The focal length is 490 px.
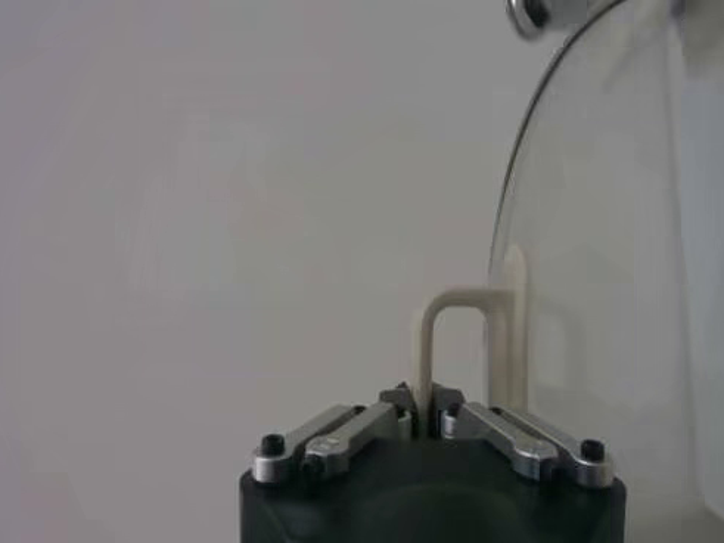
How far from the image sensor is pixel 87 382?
60.4cm

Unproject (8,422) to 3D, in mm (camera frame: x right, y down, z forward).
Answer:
(-429, 184, 617)

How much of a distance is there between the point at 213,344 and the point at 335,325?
0.15 metres

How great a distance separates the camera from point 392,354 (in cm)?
55.3

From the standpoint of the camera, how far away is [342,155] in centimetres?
56.6

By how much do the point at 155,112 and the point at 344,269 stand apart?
0.29 metres

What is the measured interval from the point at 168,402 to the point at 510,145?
1.640 ft

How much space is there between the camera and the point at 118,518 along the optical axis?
1.984 feet

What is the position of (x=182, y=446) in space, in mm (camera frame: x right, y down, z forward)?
(-214, 209, 593)

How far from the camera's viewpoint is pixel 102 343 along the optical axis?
60.1cm

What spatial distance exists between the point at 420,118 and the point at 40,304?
1.646 ft

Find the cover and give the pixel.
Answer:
(664, 264)

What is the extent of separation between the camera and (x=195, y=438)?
23.26 inches

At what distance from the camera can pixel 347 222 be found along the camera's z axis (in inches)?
22.21

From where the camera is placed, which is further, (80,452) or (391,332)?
(80,452)

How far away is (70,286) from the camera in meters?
0.60
